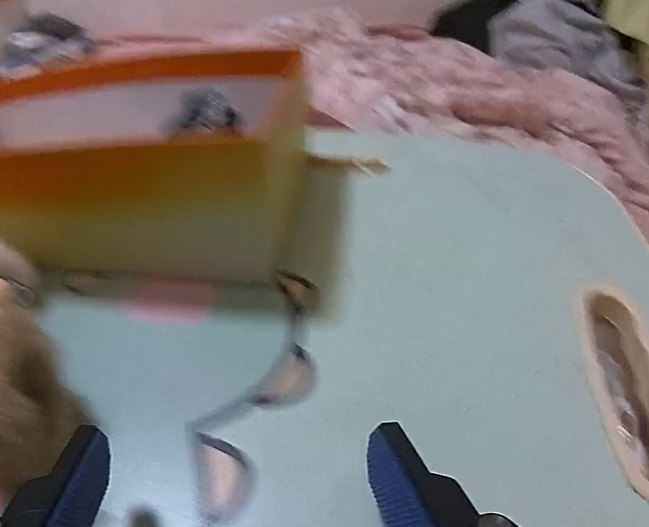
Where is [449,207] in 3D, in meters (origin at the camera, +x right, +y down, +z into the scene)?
(0.067, -0.031, 0.249)

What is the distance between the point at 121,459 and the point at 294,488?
56 millimetres

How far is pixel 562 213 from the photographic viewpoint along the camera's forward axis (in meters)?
0.250

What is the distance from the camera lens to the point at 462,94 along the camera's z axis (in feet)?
2.732

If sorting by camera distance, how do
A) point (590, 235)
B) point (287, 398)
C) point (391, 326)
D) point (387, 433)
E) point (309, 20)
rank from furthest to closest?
point (309, 20)
point (590, 235)
point (391, 326)
point (287, 398)
point (387, 433)

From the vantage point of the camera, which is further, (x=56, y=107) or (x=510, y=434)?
(x=56, y=107)

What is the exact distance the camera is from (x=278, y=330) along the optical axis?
0.586ft

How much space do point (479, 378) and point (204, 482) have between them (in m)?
0.101

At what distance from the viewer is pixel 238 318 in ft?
0.600

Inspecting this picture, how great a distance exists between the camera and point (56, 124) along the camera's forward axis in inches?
11.09

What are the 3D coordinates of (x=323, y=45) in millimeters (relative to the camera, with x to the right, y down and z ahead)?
(16, -533, 1080)

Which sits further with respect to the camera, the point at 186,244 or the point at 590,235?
the point at 590,235

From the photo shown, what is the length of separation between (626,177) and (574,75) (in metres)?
0.344

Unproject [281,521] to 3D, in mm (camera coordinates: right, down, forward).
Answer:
(-10, 73, 120)

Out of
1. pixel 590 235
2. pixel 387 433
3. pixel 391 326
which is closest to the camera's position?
pixel 387 433

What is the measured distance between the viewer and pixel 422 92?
0.830m

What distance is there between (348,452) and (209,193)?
10.2 cm

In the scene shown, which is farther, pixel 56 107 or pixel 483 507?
pixel 56 107

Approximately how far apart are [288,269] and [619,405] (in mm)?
157

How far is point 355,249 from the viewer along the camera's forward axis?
21.9 cm

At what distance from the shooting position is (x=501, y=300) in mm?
194

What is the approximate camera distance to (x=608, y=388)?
6.77 inches

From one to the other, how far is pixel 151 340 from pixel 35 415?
0.224 feet
